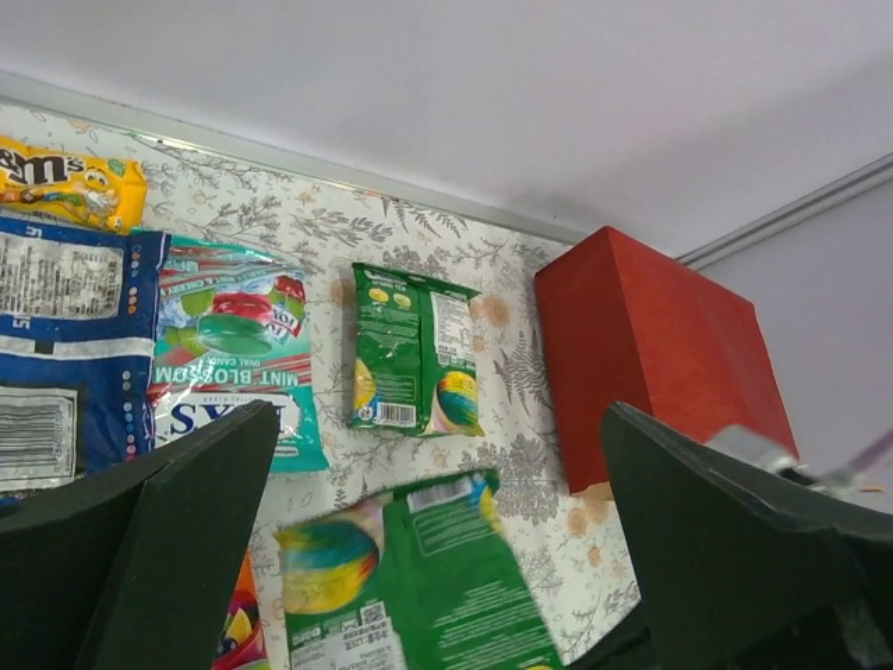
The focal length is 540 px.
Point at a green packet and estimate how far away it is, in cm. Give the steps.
Pixel: (401, 579)
Opposite edges: (283, 599), (517, 569)
Apparent size = sqrt((517 - 283)^2 + (599 - 569)^2) = 236 px
Actual size ≈ 12.1 cm
Depth = focal length * actual size / apparent size = 540 * 12.1 / 236 = 27.7 cm
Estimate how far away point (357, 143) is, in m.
0.523
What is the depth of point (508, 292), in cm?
62.6
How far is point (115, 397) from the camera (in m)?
0.326
